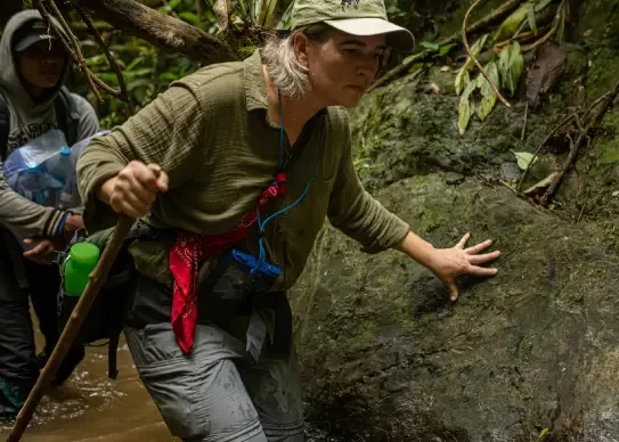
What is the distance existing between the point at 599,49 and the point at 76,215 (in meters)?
3.10

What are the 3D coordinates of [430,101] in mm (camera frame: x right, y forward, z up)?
(715, 4772, 705)

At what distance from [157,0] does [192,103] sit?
5.82 meters

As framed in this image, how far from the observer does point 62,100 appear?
15.4 ft

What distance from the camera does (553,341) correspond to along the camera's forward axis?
3.30 metres

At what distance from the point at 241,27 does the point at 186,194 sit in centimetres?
151

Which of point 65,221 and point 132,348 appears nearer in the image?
point 132,348

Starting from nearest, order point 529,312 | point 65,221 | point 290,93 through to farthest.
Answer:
point 290,93
point 529,312
point 65,221

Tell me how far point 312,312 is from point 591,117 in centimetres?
180

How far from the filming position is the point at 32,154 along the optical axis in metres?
4.35

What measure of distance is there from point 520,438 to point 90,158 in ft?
6.31

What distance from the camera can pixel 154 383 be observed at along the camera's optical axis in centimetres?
302

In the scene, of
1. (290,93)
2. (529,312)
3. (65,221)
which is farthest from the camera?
(65,221)

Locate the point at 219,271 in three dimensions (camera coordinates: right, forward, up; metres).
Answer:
(-0.34, 3.03, -0.19)

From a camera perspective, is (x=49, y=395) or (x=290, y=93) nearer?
(x=290, y=93)

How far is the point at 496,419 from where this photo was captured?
316cm

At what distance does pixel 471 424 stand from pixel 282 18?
2238 millimetres

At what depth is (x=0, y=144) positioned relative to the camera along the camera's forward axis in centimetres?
438

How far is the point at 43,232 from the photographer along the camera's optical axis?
418 cm

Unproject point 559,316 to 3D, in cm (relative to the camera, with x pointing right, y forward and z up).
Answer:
(105, 337, -40)

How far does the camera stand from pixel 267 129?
2.95m

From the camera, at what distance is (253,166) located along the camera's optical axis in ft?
9.73
